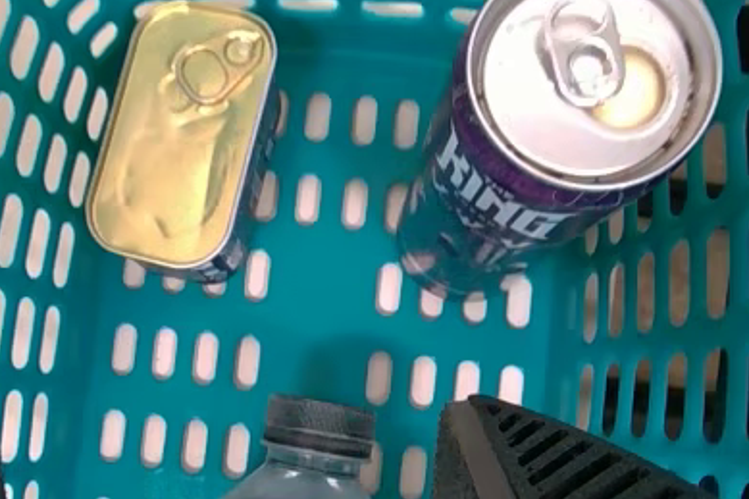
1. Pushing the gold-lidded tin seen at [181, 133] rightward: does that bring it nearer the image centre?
Yes.
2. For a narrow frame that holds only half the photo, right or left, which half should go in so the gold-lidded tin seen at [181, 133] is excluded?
Right.
